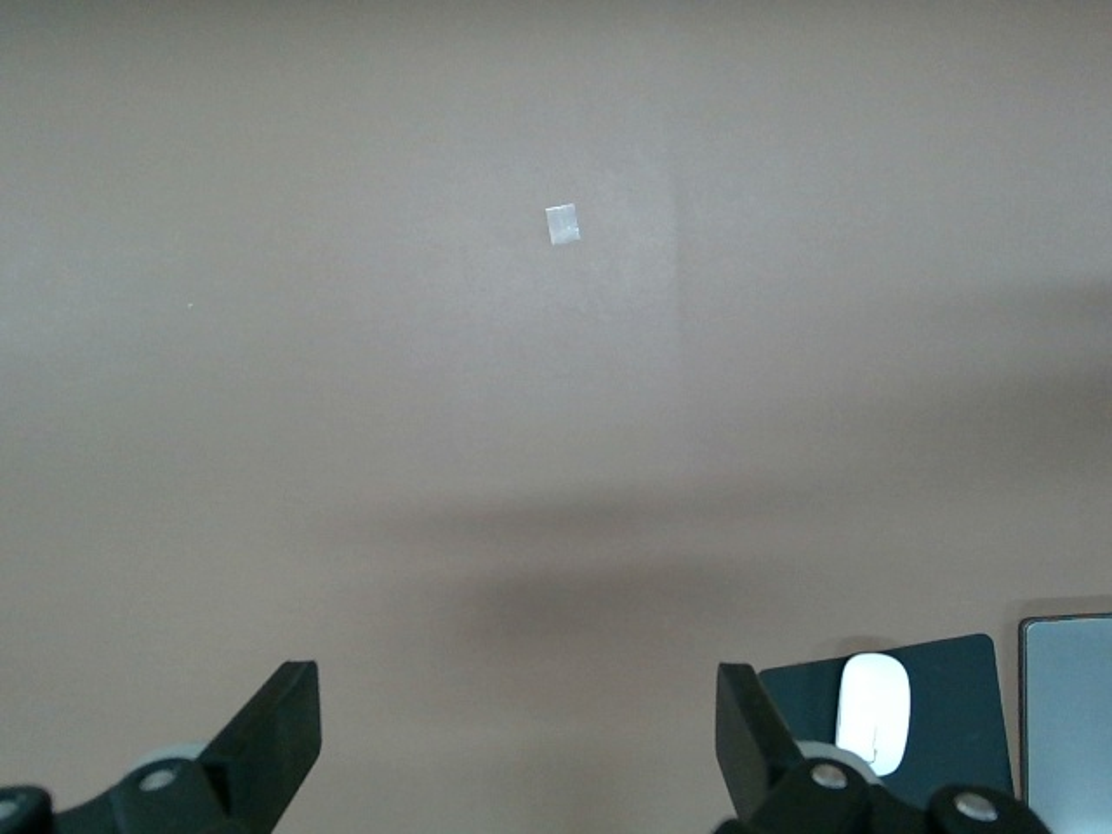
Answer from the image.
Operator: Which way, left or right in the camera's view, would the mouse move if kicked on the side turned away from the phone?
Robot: right
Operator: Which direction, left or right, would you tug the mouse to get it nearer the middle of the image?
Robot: left
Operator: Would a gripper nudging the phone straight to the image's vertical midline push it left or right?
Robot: left
